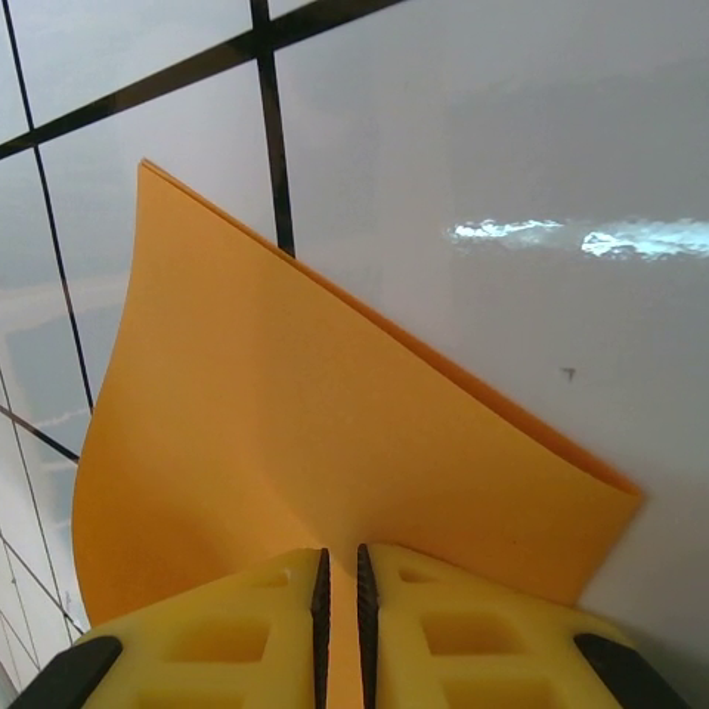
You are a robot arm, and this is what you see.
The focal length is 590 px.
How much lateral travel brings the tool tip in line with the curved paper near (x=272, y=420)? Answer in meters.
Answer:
0.013 m to the left
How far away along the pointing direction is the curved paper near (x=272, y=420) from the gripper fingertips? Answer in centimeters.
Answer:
1.9 cm
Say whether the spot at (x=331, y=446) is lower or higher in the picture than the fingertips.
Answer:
higher
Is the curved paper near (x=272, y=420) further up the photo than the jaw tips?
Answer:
yes
